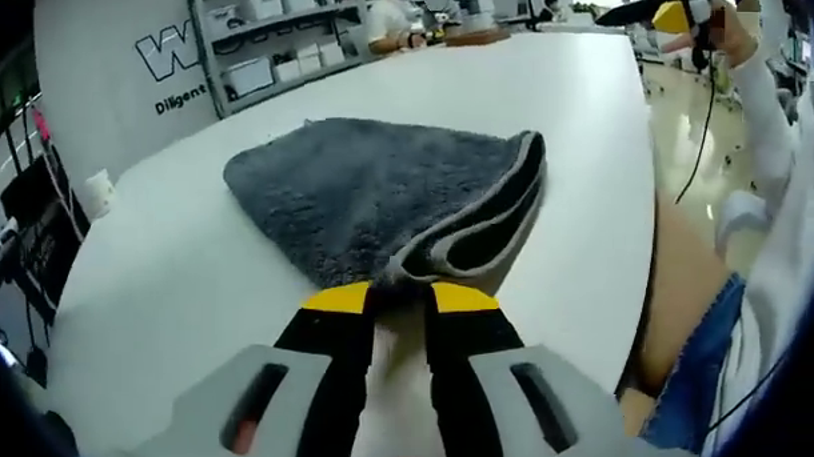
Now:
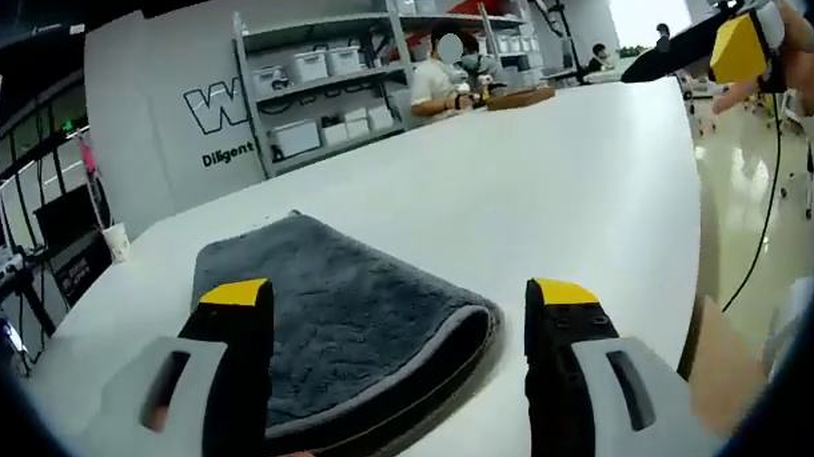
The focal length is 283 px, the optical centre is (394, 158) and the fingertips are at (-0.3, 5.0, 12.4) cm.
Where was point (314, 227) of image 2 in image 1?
[352, 121]
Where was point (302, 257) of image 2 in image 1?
[364, 139]
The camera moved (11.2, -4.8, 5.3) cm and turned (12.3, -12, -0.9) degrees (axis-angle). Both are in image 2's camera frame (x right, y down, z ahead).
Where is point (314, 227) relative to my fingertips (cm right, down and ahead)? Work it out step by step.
In image 1: (352, 121)
Lens distortion: small
Without the rotation = (352, 121) rotated by (-12.3, 12, 0.9) degrees = (412, 182)
Parallax in x = 412 - 314 = 98 px
Pixels from centre = 412 - 394 = 18 px
Depth = (focal length · move right - pixels from centre · move ahead) / parallax = (283 · 11.2 - 18 · 5.3) / 98 = (3169.6 - 95.4) / 98 = 3074.2 / 98 = 31.4 cm
Right of the camera ≈ -9.3 cm
Down from the camera ≈ 7.9 cm
Offset = (right, down, depth) - fingertips = (-9.3, 7.9, 31.4) - (-0.3, 5.0, 12.4) = (-9.0, 2.9, 19.0) cm
Between the fingers? no
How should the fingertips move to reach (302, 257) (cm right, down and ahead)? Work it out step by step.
In image 1: (364, 139)
Lens distortion: small
Without the rotation = (364, 139) rotated by (-12.3, 12, 0.9) degrees = (424, 200)
Parallax in x = 424 - 302 = 122 px
Pixels from centre = 424 - 394 = 30 px
Depth = (focal length · move right - pixels from centre · move ahead) / parallax = (283 · 11.2 - 30 · 5.3) / 122 = (3169.6 - 159) / 122 = 3010.6 / 122 = 24.7 cm
Right of the camera ≈ -8.8 cm
Down from the camera ≈ 9.4 cm
Offset = (right, down, depth) - fingertips = (-8.8, 9.4, 24.7) - (-0.3, 5.0, 12.4) = (-8.5, 4.4, 12.3) cm
Between the fingers? no
